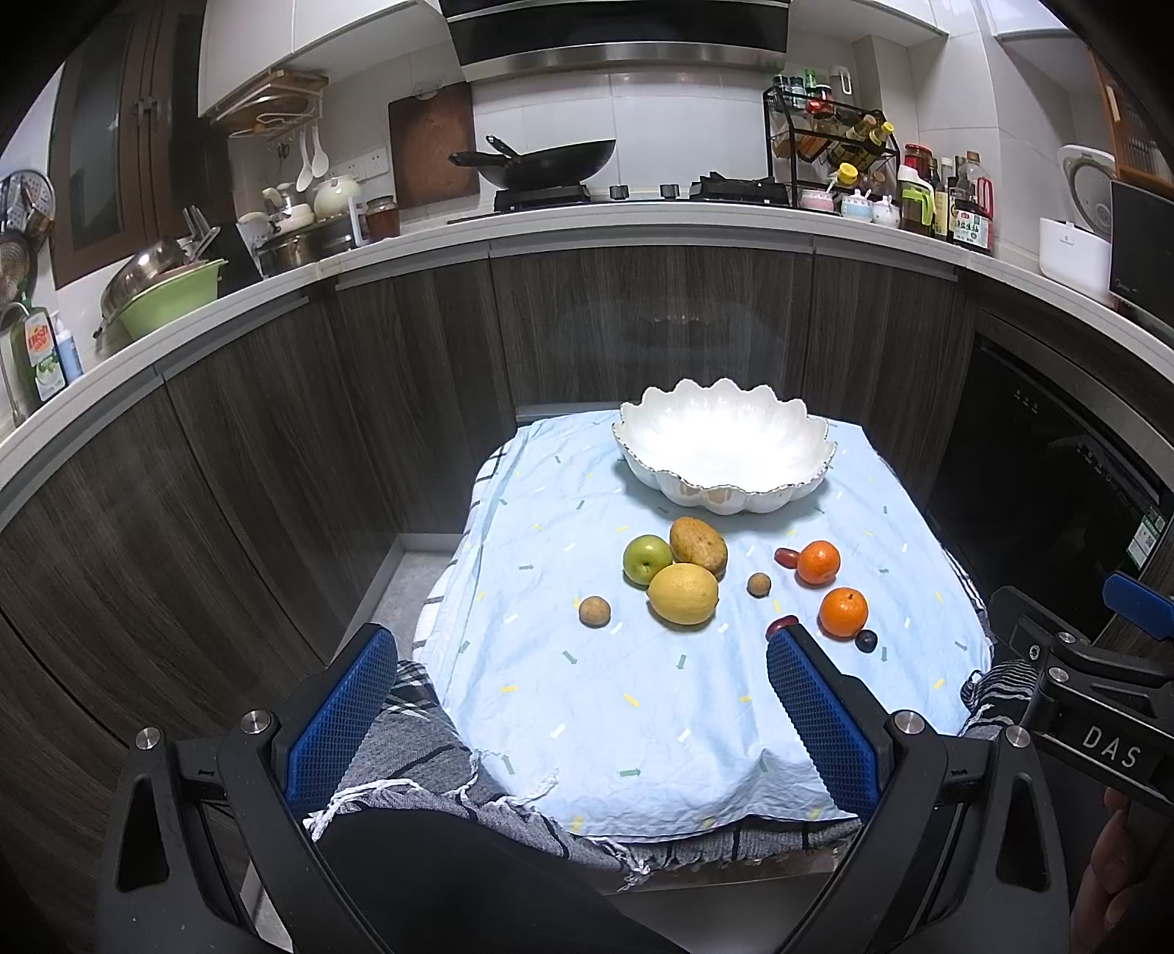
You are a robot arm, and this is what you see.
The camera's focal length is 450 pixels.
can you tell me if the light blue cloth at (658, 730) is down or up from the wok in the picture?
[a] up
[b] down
b
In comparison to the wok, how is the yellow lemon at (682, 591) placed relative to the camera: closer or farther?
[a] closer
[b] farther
a
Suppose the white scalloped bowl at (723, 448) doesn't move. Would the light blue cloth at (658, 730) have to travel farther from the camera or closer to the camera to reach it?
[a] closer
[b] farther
b
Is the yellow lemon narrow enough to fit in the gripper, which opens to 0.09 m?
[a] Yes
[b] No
a
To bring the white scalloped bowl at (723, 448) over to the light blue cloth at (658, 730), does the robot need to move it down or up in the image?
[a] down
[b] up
a
